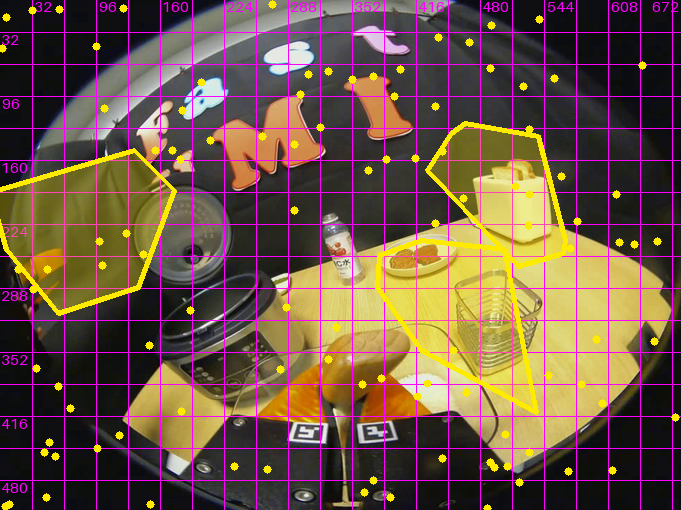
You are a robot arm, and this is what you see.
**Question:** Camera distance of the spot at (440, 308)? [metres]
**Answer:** approx. 0.347 m

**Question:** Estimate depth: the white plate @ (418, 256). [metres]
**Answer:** approx. 0.539 m

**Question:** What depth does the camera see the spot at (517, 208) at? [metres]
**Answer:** approx. 0.375 m

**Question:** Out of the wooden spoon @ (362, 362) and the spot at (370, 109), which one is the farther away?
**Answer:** the spot at (370, 109)

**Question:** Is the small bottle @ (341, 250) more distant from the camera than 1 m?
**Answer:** no

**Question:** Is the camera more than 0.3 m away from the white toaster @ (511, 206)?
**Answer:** yes

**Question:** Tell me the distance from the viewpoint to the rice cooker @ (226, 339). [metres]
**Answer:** approx. 0.216 m

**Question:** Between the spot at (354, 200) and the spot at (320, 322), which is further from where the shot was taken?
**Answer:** the spot at (354, 200)

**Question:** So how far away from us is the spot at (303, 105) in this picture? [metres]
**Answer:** approx. 0.599 m

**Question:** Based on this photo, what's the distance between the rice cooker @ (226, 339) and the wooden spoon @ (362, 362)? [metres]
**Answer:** approx. 0.202 m

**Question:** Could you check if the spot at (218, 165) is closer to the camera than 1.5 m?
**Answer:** yes

